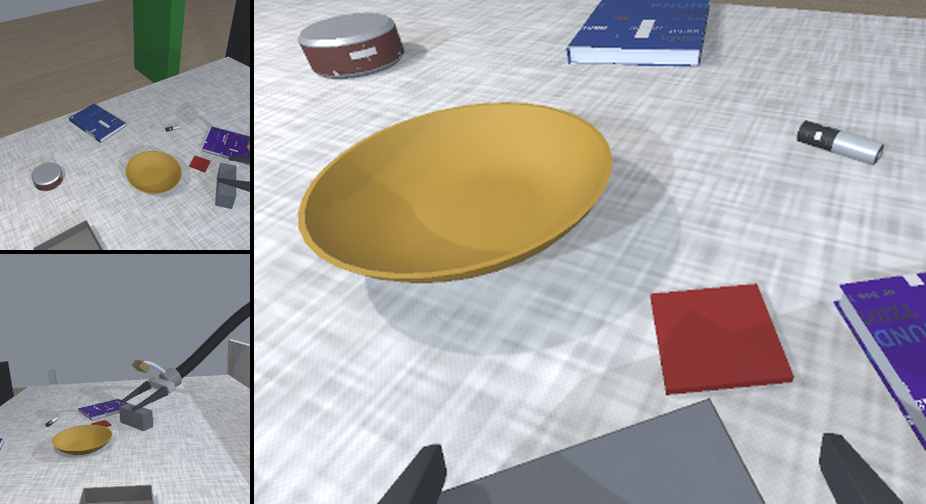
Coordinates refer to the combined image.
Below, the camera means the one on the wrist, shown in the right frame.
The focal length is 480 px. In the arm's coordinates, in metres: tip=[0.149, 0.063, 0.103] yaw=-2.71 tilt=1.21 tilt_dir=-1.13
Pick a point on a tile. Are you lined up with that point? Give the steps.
Tile: at (717, 339)
Spot straight below the gripper: (632, 460)
Offset right in the picture: about 0.036 m
Offset up in the picture: about 0.071 m
Picture right, in the arm's axes = (cos(yaw), sin(yaw)) = (cos(-2.71), sin(-2.71)) = (-0.908, -0.418)
Picture up, in the arm's axes = (-sin(yaw), cos(yaw)) = (0.418, -0.908)
Move = offset right * picture right + offset up * picture up = 0.036 * (-0.908, -0.418) + 0.071 * (0.418, -0.908) = (-0.003, -0.080) m
Goal = tip + move = (0.149, 0.063) + (-0.003, -0.080) = (0.146, -0.017) m
Distance to move = sqrt((-0.003)^2 + (-0.080)^2) = 0.080 m
Lined up (within 0.02 m)? 0.080 >= 0.02, so no
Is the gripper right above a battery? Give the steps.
Battery: at (841, 142)
Spot straight below the gripper: (632, 460)
Offset right in the picture: about 0.135 m
Offset up in the picture: about 0.211 m
Picture right, in the arm's axes = (cos(yaw), sin(yaw)) = (cos(-2.71), sin(-2.71)) = (-0.908, -0.418)
Picture up, in the arm's axes = (-sin(yaw), cos(yaw)) = (0.418, -0.908)
Move = offset right * picture right + offset up * picture up = 0.135 * (-0.908, -0.418) + 0.211 * (0.418, -0.908) = (-0.034, -0.248) m
Goal = tip + move = (0.149, 0.063) + (-0.034, -0.248) = (0.115, -0.185) m
Distance to move = sqrt((-0.034)^2 + (-0.248)^2) = 0.250 m
Lined up (within 0.02 m)? 0.250 >= 0.02, so no
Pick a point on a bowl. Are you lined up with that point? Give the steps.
Bowl: at (455, 194)
Spot straight below the gripper: (632, 460)
Offset right in the picture: about -0.103 m
Offset up in the picture: about 0.187 m
Picture right, in the arm's axes = (cos(yaw), sin(yaw)) = (cos(-2.71), sin(-2.71)) = (-0.908, -0.418)
Picture up, in the arm's axes = (-sin(yaw), cos(yaw)) = (0.418, -0.908)
Move = offset right * picture right + offset up * picture up = -0.103 * (-0.908, -0.418) + 0.187 * (0.418, -0.908) = (0.172, -0.127) m
Goal = tip + move = (0.149, 0.063) + (0.172, -0.127) = (0.321, -0.064) m
Distance to move = sqrt(0.172^2 + (-0.127)^2) = 0.214 m
Lined up (within 0.02 m)? 0.214 >= 0.02, so no
